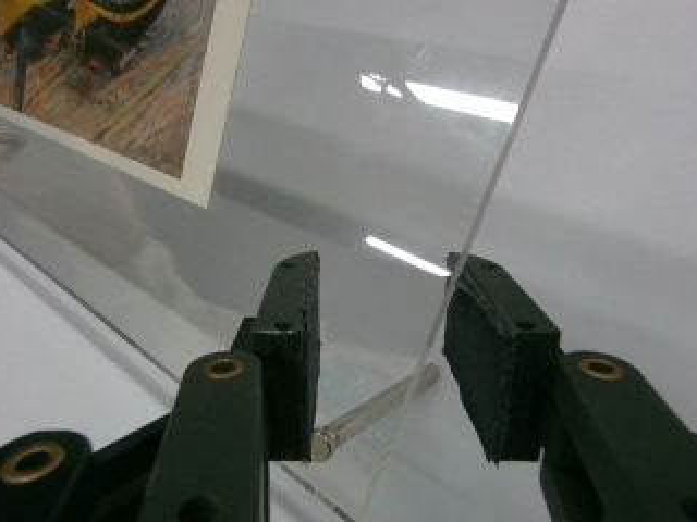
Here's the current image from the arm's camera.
Q: How far does point <421, 305> lie from the point of view of this shot?
A: 187 millimetres.
Q: How far apart are point <14, 242> and point <401, 386> in real space, point to point?
A: 218 millimetres.
Q: depth check: point <401, 386> beyond point <75, 320>? (Y/N)
A: N.
Q: From where this photo was taken, how far away is point <639, 349>?
A: 161 millimetres.
Q: Distance from camera to point <14, 242>: does it exceed 330 millimetres? (Y/N)
A: N.
Q: Find the depth of point <66, 318>.
A: 208 millimetres.
